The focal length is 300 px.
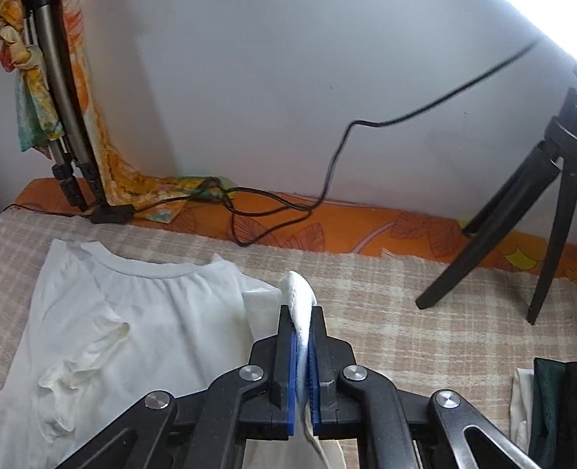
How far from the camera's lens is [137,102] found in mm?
289

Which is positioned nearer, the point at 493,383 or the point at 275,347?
the point at 275,347

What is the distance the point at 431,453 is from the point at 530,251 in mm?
344

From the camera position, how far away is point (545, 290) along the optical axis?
191mm

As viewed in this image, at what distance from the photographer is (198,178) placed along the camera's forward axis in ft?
1.124

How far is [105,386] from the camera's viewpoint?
0.195 m

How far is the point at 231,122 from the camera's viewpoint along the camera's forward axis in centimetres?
28.9

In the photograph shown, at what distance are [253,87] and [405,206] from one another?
0.203m

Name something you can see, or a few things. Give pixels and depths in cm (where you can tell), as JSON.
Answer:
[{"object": "black tripod", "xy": [511, 198], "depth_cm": 16.6}, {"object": "folded stand", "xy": [58, 100], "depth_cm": 23.1}, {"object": "orange leaf-print sheet", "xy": [342, 232], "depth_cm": 30.3}, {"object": "patterned scarf", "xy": [33, 56]}, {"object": "beige checked blanket", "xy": [440, 326], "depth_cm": 22.5}, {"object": "black cable", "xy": [332, 159]}]

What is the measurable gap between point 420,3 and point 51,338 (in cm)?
44.1

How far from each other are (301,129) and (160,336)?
0.228 metres

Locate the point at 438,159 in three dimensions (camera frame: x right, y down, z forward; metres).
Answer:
(0.146, -0.074, 0.264)

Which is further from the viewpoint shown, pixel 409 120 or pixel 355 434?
pixel 409 120

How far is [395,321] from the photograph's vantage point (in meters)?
0.233

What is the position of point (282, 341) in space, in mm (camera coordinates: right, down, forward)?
(-2, 34, 92)

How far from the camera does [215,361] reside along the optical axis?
0.216 m

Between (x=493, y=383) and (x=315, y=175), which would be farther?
(x=315, y=175)

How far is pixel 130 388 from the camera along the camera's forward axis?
197 mm
